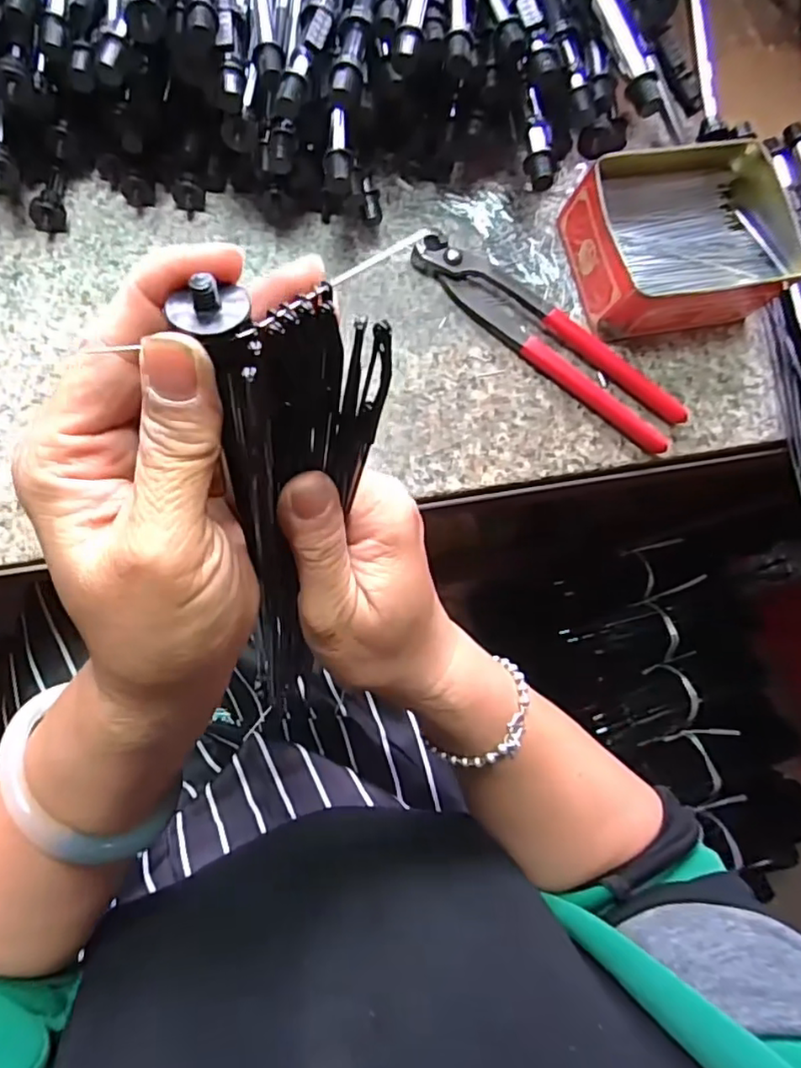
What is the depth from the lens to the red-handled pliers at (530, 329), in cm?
37.3
